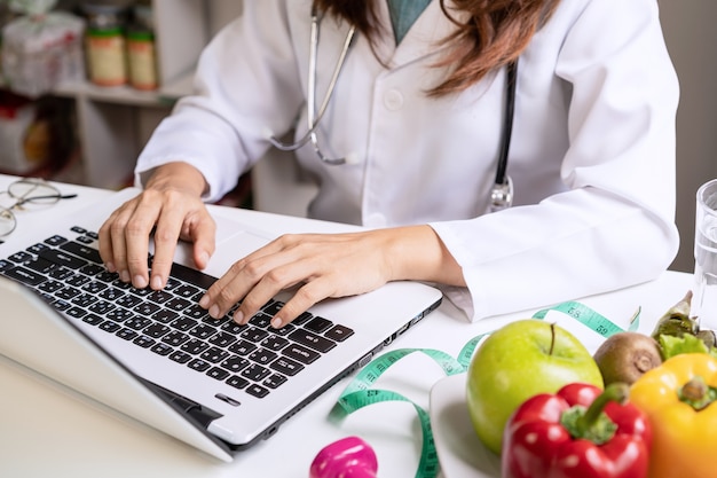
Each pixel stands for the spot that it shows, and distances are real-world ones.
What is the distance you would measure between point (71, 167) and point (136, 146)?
0.68 ft

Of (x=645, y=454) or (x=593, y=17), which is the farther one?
(x=593, y=17)

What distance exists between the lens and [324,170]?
1.37 meters

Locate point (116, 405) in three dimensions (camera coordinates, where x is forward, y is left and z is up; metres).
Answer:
(0.73, 0.21, -0.14)

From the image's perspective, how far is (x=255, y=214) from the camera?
113 cm

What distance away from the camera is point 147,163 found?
48.8 inches

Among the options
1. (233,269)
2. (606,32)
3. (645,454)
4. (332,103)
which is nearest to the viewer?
(645,454)

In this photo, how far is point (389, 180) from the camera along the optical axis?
4.23 ft

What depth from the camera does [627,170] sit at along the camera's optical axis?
0.99 meters

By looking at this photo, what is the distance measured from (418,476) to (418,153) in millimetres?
651

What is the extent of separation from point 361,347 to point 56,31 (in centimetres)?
171

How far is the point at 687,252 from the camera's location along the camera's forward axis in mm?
1741

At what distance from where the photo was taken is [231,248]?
1007mm

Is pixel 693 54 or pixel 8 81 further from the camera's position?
pixel 8 81

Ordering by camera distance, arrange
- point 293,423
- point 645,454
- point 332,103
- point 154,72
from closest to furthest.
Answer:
point 645,454
point 293,423
point 332,103
point 154,72

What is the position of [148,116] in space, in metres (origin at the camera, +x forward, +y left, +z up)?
(2.52, 0.62, 0.36)

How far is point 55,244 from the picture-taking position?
39.8 inches

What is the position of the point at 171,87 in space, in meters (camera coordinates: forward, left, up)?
(2.13, 0.47, 0.38)

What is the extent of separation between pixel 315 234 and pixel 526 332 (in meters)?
0.35

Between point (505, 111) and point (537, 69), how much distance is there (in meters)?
0.07

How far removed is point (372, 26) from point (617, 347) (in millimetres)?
669

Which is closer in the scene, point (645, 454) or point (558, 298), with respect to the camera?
point (645, 454)

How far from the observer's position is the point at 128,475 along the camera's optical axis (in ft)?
2.23
